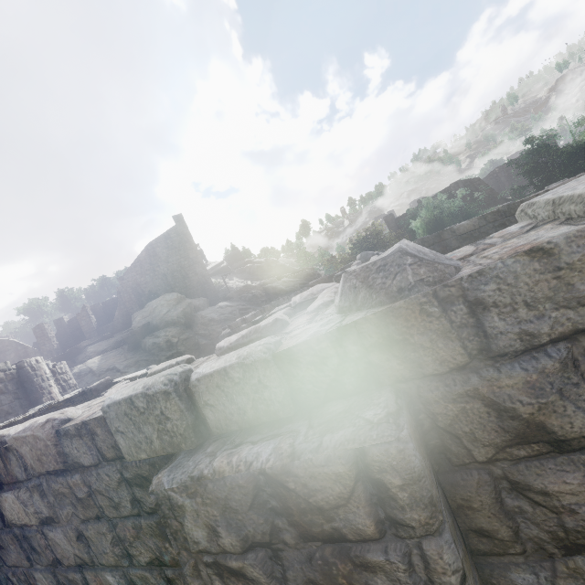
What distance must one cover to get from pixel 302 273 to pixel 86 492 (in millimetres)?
41815

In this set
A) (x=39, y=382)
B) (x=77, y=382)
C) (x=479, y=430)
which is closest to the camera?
(x=479, y=430)

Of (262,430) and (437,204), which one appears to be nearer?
(262,430)

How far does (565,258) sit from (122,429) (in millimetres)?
2265

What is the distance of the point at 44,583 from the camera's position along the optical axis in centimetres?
273

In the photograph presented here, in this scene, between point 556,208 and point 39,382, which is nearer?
point 556,208

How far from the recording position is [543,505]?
3.69 feet

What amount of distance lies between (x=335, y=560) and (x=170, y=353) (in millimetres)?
29880

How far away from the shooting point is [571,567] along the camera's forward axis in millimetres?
1137

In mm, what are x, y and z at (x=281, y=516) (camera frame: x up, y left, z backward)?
(-899, 42, -1172)

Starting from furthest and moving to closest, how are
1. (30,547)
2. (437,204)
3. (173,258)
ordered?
1. (173,258)
2. (437,204)
3. (30,547)

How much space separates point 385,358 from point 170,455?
144 centimetres

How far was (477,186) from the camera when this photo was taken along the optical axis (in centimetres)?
3650

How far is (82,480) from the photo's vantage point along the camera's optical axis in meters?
2.15

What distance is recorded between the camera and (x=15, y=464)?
2498 millimetres

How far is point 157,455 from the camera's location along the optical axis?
1698 millimetres

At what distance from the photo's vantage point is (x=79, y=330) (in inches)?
1550

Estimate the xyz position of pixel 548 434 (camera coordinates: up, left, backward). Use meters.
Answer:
(-0.52, -0.94, -1.07)

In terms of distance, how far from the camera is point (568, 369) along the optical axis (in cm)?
101

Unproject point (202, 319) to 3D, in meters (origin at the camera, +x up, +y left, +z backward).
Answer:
(-2.85, 9.53, -30.95)

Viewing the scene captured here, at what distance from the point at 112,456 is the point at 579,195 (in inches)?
112

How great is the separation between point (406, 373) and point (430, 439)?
303mm
